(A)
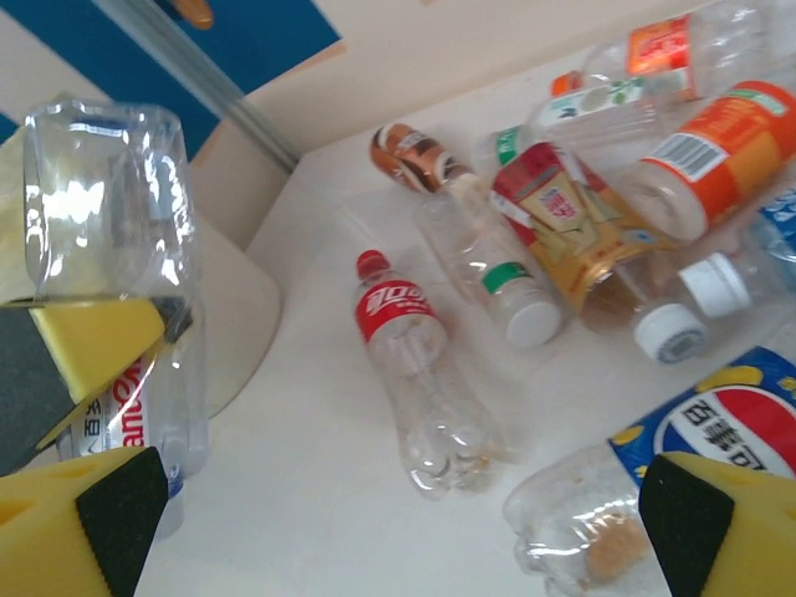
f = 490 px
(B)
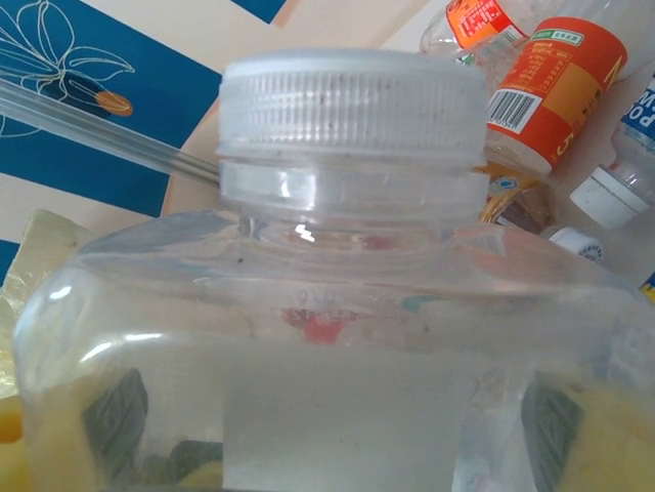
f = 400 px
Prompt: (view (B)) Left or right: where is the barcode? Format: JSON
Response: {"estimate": "right"}

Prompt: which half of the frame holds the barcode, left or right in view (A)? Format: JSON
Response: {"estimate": "right"}

